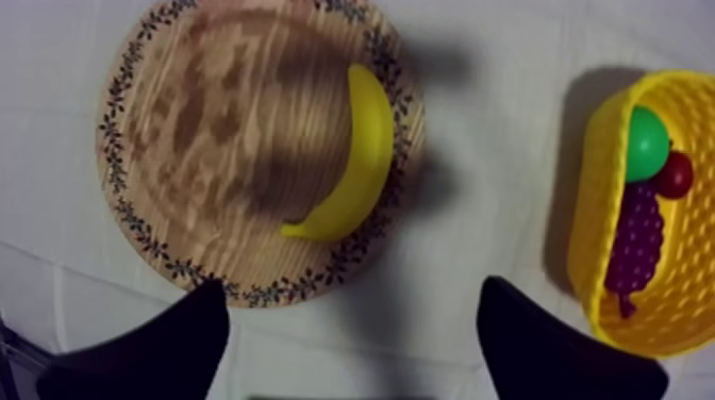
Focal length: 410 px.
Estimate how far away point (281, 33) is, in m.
0.32
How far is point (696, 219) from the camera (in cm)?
30.9
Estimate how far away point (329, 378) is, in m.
0.37
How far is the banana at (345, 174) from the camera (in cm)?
31.2
